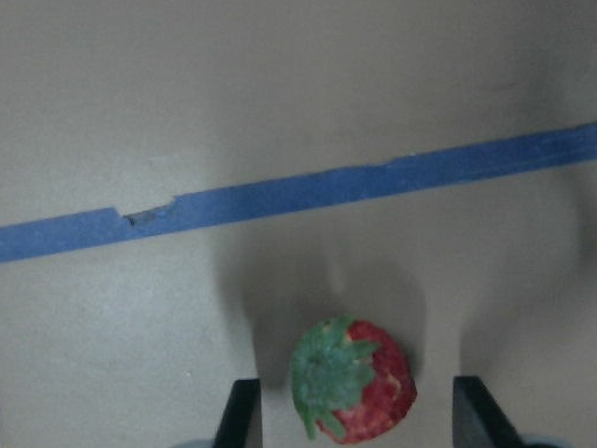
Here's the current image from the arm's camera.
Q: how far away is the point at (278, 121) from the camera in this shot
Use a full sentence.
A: The estimated depth of the point at (278, 121) from the camera is 14 cm.
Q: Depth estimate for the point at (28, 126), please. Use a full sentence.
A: The point at (28, 126) is at a depth of 14 cm.
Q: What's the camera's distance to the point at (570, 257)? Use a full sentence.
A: The distance between the camera and the point at (570, 257) comes out to 15 cm.
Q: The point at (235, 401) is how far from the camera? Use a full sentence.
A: The point at (235, 401) appears at a camera distance of 14 cm.
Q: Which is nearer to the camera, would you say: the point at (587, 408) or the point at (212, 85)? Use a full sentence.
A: Out of the point at (587, 408) and the point at (212, 85), closest to the camera is the point at (212, 85).
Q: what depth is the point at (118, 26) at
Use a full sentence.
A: The picture puts the point at (118, 26) at a depth of 13 cm.
